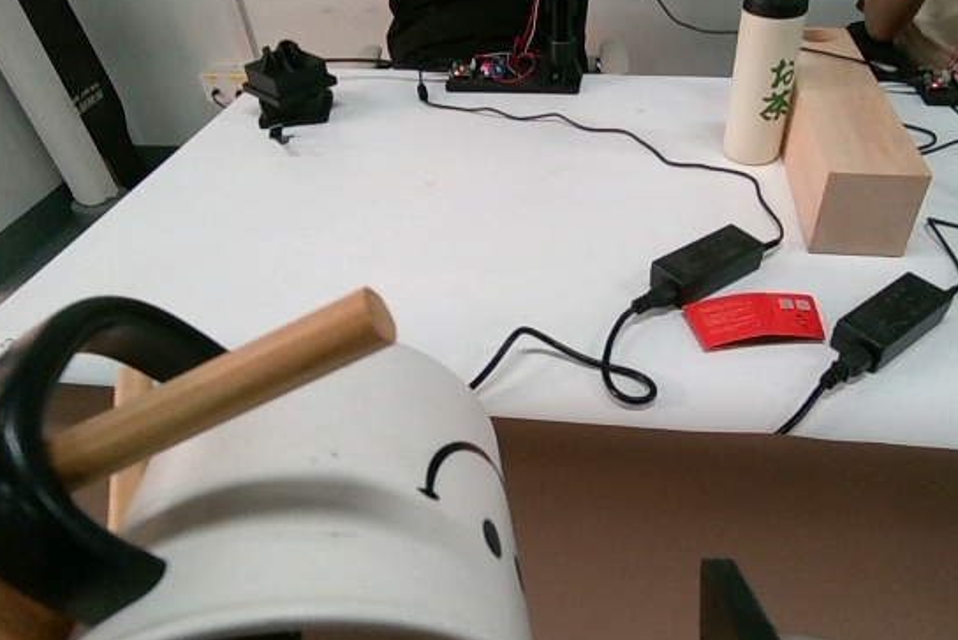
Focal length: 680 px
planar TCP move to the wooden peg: left by 2 inches, up by 2 inches
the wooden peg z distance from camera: 4 inches
